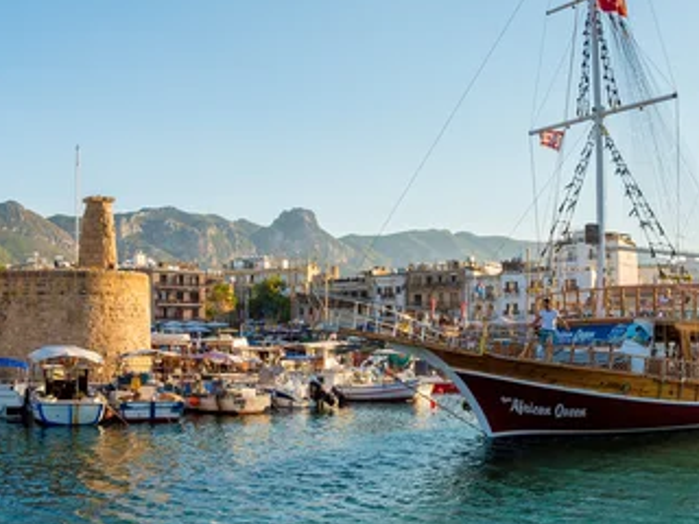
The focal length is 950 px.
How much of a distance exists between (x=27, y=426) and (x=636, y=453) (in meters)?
22.5

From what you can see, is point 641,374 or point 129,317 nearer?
point 641,374

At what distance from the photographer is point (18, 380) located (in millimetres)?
45827

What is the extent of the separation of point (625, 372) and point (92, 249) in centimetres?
3034

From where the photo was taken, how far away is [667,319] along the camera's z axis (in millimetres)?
29656

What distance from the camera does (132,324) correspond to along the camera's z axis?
47.8m

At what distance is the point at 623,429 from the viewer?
29281 millimetres

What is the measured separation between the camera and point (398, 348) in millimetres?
28345

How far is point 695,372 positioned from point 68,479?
19342 millimetres

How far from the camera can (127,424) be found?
1471 inches

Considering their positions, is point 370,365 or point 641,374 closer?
point 641,374

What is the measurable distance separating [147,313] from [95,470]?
954 inches

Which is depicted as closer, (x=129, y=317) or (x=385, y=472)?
(x=385, y=472)

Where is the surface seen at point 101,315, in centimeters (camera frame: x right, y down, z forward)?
(-1208, 262, 4624)

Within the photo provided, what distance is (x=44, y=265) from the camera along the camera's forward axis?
171 feet

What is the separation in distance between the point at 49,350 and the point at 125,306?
6.17m

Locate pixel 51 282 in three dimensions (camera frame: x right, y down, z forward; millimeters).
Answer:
(-14428, 1014, 45870)

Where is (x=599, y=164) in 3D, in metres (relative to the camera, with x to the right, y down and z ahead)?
(9.23, -3.58, 35.43)

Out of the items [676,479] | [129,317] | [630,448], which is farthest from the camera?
[129,317]

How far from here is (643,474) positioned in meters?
23.4

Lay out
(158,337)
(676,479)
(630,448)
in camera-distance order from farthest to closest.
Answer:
(158,337) > (630,448) > (676,479)

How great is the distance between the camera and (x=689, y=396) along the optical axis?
30.3 metres

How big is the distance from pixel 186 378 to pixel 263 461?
20.9 m
